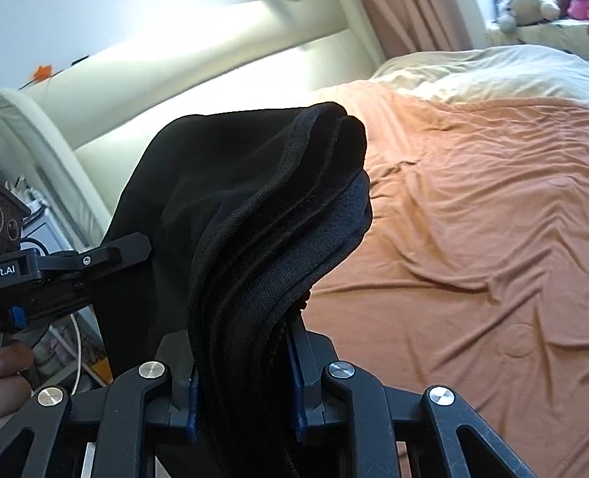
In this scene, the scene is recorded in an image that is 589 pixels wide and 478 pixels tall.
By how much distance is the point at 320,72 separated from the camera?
1.25m

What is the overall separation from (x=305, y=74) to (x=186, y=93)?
496 millimetres

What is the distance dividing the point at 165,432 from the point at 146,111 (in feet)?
3.31

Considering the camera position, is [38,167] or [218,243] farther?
[38,167]

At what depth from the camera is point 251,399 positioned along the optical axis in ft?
0.27

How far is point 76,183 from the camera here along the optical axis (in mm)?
691

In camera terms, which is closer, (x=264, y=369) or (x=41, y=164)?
(x=264, y=369)

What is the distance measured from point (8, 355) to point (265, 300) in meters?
0.15

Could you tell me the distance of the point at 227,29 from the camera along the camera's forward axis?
1006mm

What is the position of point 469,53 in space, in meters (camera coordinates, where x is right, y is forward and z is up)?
(0.574, 0.853, 0.560)

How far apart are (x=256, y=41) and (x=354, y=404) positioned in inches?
50.05

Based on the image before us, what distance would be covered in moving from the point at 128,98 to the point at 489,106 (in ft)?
3.12

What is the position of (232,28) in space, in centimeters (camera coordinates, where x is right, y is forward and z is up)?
(-19.4, 101.4, 73.1)

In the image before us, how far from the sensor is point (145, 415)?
0.200 feet

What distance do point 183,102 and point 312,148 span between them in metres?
0.99

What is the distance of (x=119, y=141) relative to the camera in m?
0.82

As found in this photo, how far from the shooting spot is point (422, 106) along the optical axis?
28.75 inches

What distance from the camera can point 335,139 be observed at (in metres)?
0.09

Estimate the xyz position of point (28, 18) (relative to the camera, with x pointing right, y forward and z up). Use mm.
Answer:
(-801, 645, 691)

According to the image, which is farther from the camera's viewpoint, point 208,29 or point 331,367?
point 208,29

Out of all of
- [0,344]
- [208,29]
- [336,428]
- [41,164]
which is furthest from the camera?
[208,29]

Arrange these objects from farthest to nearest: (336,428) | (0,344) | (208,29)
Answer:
(208,29) → (0,344) → (336,428)

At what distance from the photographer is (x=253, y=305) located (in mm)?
80
